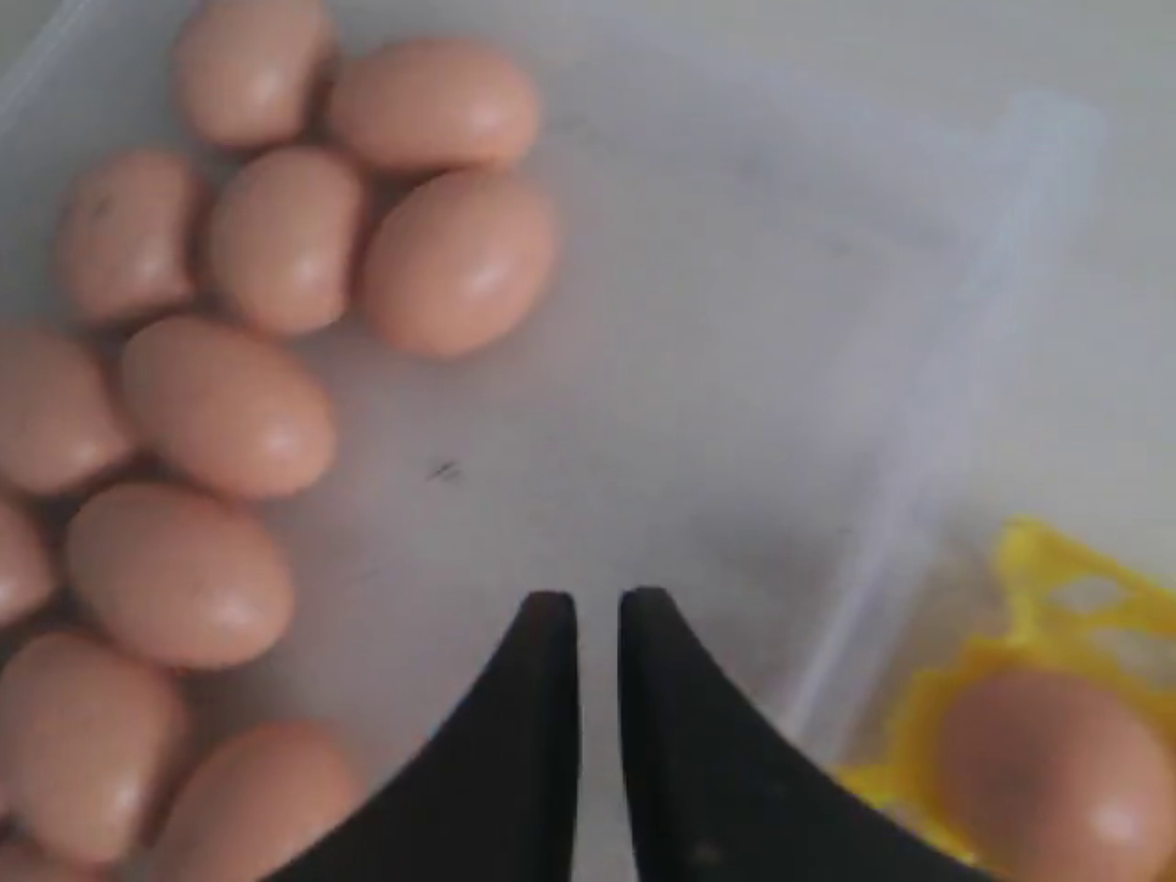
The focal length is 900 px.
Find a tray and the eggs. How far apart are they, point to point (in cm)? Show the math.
Tray: at (1059, 572), depth ~ 21.6 cm
Eggs: at (458, 260), depth ~ 21.7 cm
Offset across the image ~ 16.1 cm
Depth offset = 21.7 - 21.6 = 0.1 cm
Total distance = sqrt(offset across the image**2 + depth offset**2) = sqrt(16.1**2 + 0.1**2) = 16.1 cm
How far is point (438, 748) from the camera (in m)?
0.08
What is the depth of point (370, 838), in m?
0.07
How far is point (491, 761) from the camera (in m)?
0.08
